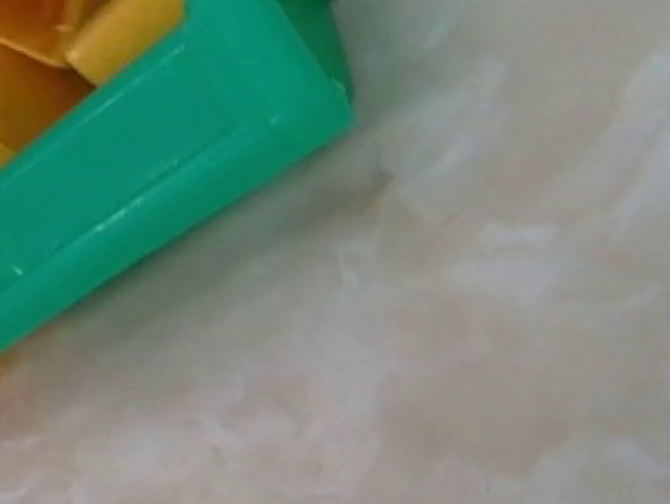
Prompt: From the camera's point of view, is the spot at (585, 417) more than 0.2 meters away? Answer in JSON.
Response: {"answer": false}

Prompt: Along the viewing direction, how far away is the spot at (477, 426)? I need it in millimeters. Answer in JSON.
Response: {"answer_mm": 145}

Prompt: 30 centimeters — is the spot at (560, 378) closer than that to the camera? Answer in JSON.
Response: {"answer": true}

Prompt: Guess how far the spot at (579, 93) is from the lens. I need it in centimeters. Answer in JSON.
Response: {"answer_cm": 15.4}

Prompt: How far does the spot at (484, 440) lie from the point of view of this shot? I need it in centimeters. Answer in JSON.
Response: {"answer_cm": 14.3}

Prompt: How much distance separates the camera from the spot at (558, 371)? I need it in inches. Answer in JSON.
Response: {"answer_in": 5.5}

